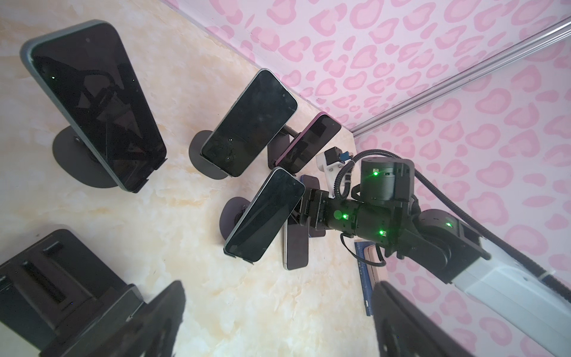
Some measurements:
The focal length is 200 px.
The axial distance from the jaws to the dark wedge stand at x=278, y=144 is 398 millimeters.
The axial distance from the jaws to the black stand at x=74, y=156 is 158 millimeters.
The axial distance from the jaws to the taller phone at x=264, y=107 is 224 millimeters.
The axial distance from the jaws to the purple-edged phone at x=322, y=129 is 325 millimeters.
The gripper's vertical error to the taller phone at x=264, y=107, expressed in its own frame, is 47 millimeters up.
The left-right offset of the black stand at x=74, y=156 with respect to the end effector is 233 millimeters left.
Seen from the wrist camera, the dark wedge stand at x=278, y=144 is offset from the fingertips by 7 millimeters right.
To grasp the taller phone at x=264, y=107, the jaws have to slide left.
